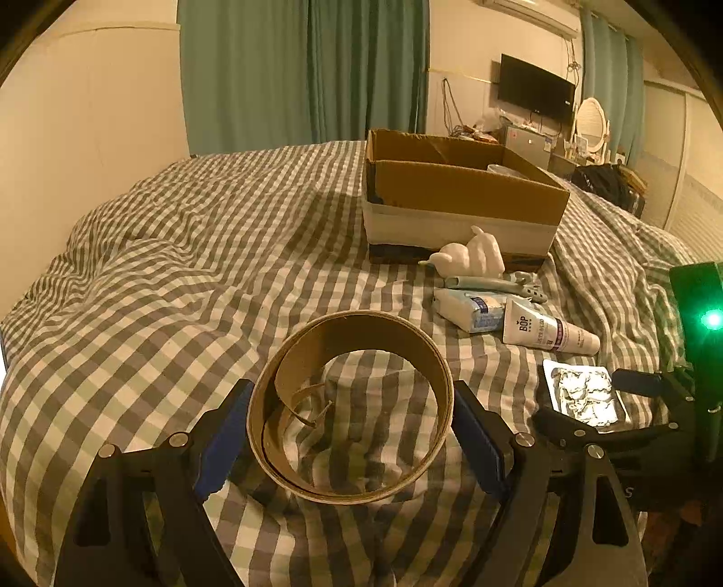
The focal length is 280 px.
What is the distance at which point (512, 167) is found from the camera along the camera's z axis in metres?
0.32

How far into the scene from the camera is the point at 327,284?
0.25 metres

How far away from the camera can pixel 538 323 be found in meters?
0.18

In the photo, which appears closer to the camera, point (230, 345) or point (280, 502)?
point (280, 502)

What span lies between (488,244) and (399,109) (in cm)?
228.5

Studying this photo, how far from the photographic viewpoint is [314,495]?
77 mm

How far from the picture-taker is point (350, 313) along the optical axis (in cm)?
12.5

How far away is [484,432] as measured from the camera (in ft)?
0.24

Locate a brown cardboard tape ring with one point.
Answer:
(353,406)

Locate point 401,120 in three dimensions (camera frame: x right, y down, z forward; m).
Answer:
(0.418, -1.566, 1.902)

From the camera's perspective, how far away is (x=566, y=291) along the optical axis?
24.4 cm

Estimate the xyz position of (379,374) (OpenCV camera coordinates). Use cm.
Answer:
(1.8, 4.1, 17.0)

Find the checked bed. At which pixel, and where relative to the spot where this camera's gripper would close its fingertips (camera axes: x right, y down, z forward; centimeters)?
(158, 280), offset (-15.9, -5.8, 5.9)

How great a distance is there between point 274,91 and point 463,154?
1.41 m

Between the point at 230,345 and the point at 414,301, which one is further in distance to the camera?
the point at 414,301

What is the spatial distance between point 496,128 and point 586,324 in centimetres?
205.8

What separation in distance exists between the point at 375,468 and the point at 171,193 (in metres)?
0.49

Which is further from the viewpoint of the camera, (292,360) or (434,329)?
(434,329)

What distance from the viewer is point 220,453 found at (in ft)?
0.23
